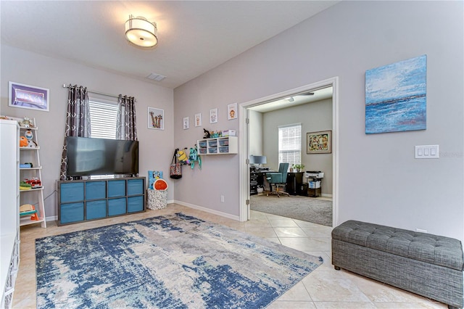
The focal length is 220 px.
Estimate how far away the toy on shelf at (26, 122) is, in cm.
348.0
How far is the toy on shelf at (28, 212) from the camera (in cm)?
338.7
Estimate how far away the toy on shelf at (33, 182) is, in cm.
351.2
